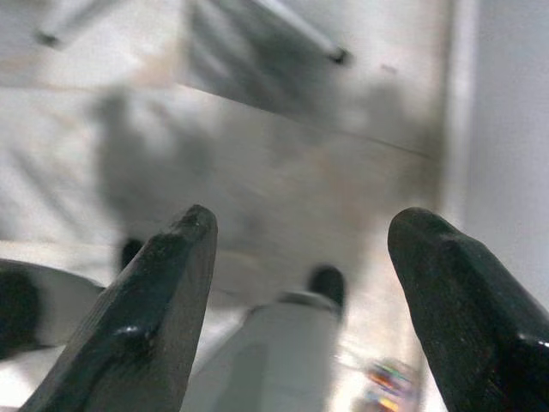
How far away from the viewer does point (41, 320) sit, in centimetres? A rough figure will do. Point (41, 320) lies at roughly 32 centimeters from the camera.
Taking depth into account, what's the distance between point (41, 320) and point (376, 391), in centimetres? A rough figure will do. The Euclidean distance from point (41, 320) to point (376, 391) measures 50 centimeters.
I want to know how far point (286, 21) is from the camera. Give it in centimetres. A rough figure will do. From where the picture was taken, point (286, 21) is about 64 centimeters away.
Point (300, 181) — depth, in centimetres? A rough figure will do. The depth of point (300, 181) is 62 centimeters.
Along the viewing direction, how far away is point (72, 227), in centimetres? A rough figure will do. The estimated depth of point (72, 227) from the camera is 68 centimeters.
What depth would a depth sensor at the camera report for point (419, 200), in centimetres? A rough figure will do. The distance between the lens and point (419, 200) is 58 centimeters.
